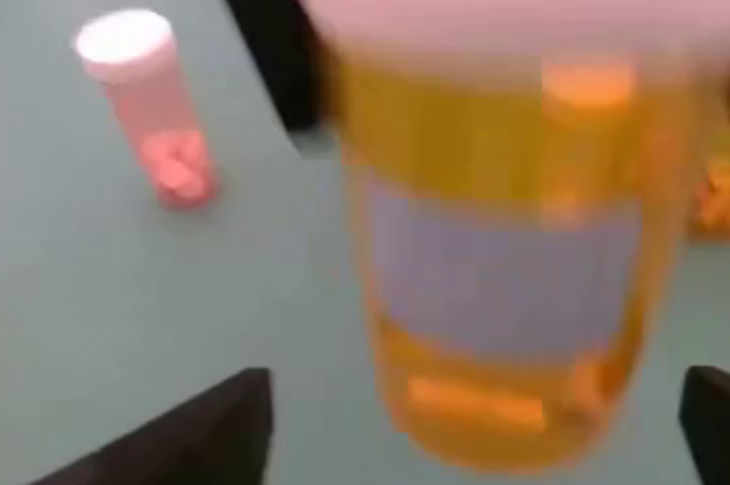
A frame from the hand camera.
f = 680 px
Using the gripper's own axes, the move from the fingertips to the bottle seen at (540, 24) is 0 inches right, 2 inches up and 1 inch back.
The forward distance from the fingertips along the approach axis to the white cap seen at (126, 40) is 4 inches.
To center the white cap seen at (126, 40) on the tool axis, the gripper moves 4 inches left and 2 inches up.
